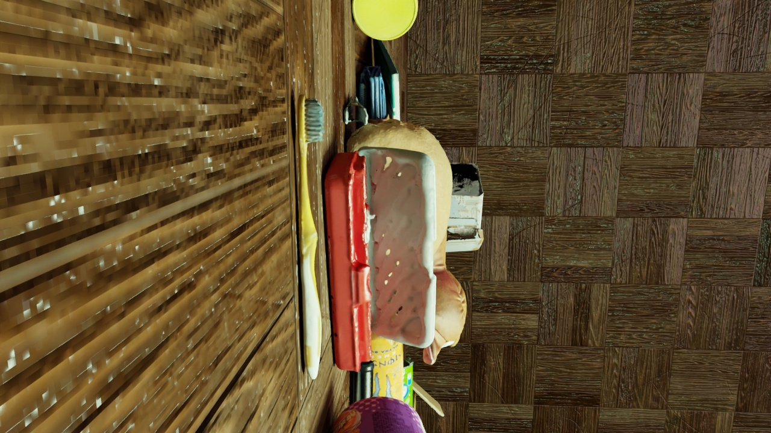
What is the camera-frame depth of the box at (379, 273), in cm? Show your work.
Edges: (359, 149), (358, 371)
Real size across the view ~ 20.4 cm
Size in the image = sqrt((359 - 358)**2 + (371 - 149)**2) = 222 px
Focal length ~ 550 px
Distance = focal length * real size / size in the image = 550 * 20.4 / 222 = 50.5 cm
